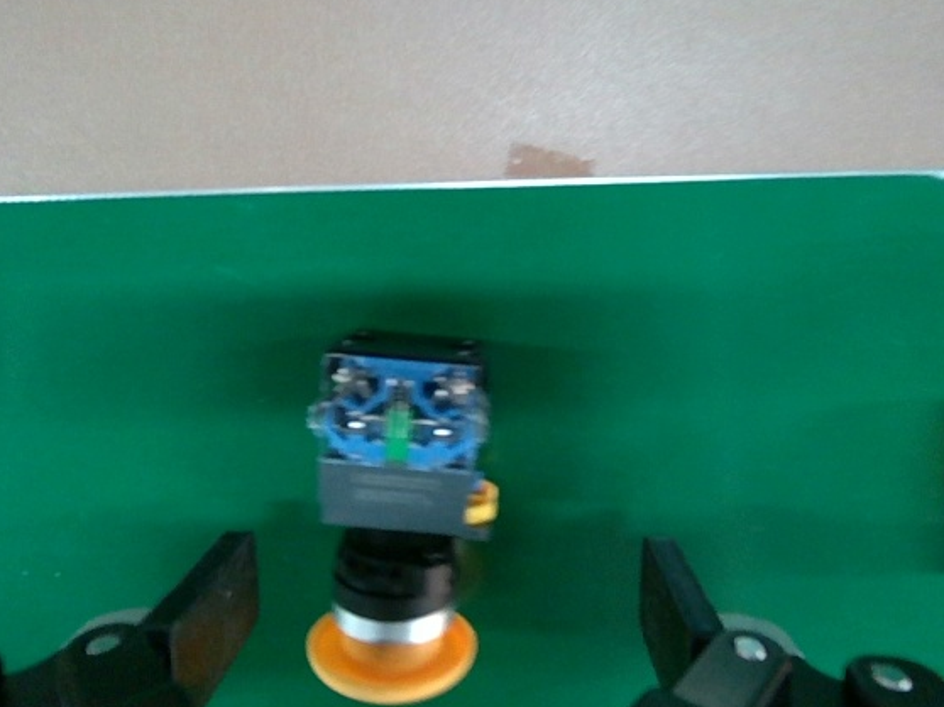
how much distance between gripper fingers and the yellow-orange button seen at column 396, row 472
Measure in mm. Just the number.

35

